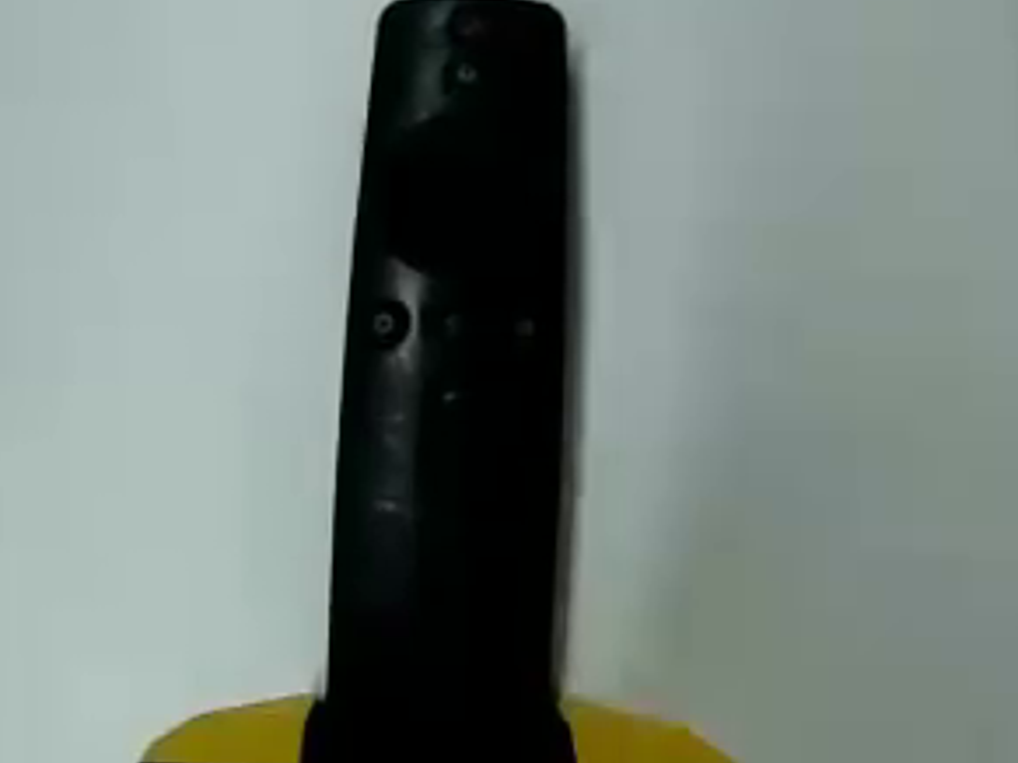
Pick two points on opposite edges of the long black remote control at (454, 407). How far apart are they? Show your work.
Physical size ≈ 3.4 cm
Endpoints: (345, 404), (565, 411)
Size in pixels = √((565 − 345)² + (411 − 404)²) = 220 px
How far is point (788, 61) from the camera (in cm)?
14.9
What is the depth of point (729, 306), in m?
0.139
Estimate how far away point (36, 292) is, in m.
0.145
